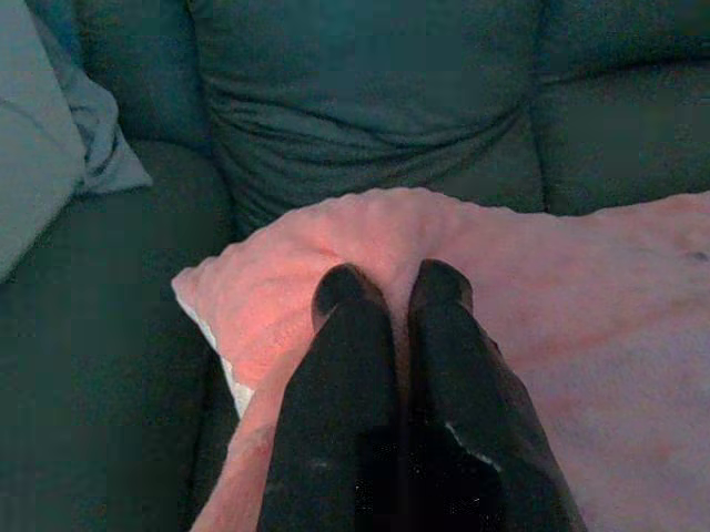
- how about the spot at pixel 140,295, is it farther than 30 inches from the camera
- no
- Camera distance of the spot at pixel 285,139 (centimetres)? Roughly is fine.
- 56 centimetres
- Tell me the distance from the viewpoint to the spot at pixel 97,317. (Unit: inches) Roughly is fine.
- 13 inches
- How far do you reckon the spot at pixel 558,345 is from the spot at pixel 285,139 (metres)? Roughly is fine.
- 0.50 metres
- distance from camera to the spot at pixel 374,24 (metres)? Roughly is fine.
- 0.53 metres
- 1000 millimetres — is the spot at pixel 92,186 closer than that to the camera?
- yes
